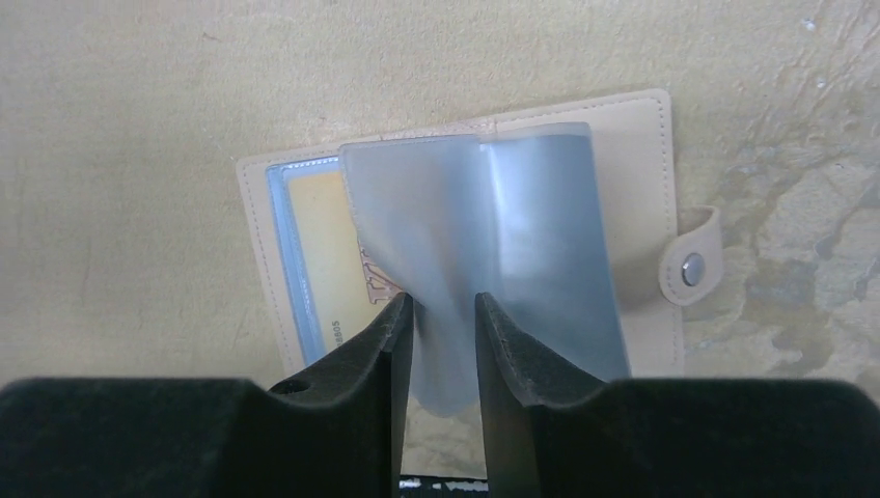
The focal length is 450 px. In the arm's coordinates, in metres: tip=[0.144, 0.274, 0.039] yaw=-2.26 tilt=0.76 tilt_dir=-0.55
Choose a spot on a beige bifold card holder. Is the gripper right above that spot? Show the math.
Beige bifold card holder: at (512, 204)
Where the gripper would land: (446, 296)
Error right in the picture ≈ 0.022 m
Error up in the picture ≈ 0.031 m
Picture right, in the arm's axes = (cos(yaw), sin(yaw)) = (cos(-2.26), sin(-2.26)) = (-0.636, -0.772)
Picture up, in the arm's axes = (-sin(yaw), cos(yaw)) = (0.772, -0.636)
Move = error right × picture right + error up × picture up = 0.022 × (-0.636, -0.772) + 0.031 × (0.772, -0.636) = (0.010, -0.037) m
New position = tip + move = (0.144, 0.274) + (0.010, -0.037) = (0.154, 0.237) m
Length of the move = √(0.010² + (-0.037)²) = 0.038 m
Lined up (within 0.02 m)? 0.038 ≥ 0.02, so no
